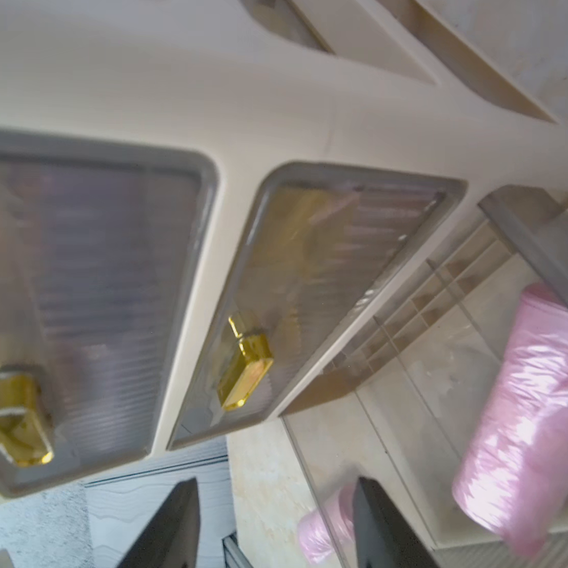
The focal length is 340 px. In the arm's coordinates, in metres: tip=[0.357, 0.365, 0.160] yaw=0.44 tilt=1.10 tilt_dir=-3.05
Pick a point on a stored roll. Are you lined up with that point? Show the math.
Stored roll: pixel (538, 406)
Going straight down, the gripper lands at: (493, 406)
Gap right in the image ≈ 0.017 m
Gap up in the image ≈ 0.008 m
Image right, in the arm's axes = (cos(yaw), sin(yaw)) = (cos(0.44), sin(0.44)) = (0.905, 0.426)
Image up, in the arm's axes = (-sin(yaw), cos(yaw)) = (-0.426, 0.905)
Move = gap right × image right + gap up × image up = 0.017 × (0.905, 0.426) + 0.008 × (-0.426, 0.905) = (0.012, 0.014) m
Goal = tip + move = (0.357, 0.365) + (0.012, 0.014) = (0.369, 0.379) m
Length of the move = √(0.012² + 0.014²) = 0.018 m
Lined up (within 0.02 m)? 0.018 < 0.02, so yes
